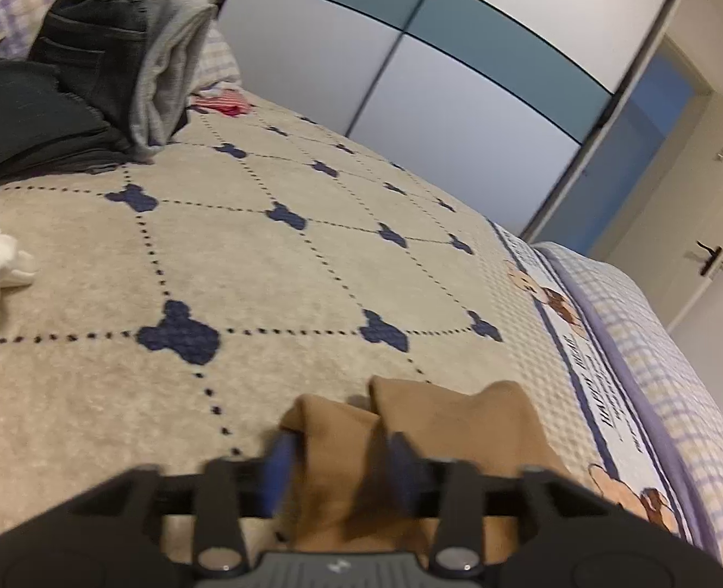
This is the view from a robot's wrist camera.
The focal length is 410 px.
closer one (the point at x=637, y=173, the point at x=186, y=236) = The point at x=186, y=236.
viewer distance to the point at x=650, y=189 = 2.06 m.
point-to-point distance the point at x=334, y=123–the point at x=186, y=236 = 1.37 m.
3D dist the point at x=650, y=189 to the point at x=643, y=117 = 0.51 m.
the point at x=334, y=123 distance from lens = 1.58 m.
deeper of the point at x=643, y=117 and the point at x=432, y=121 = The point at x=643, y=117.
depth of the point at x=673, y=208 = 1.82 m.
distance the point at x=432, y=121 to the point at x=637, y=173 = 1.76 m.
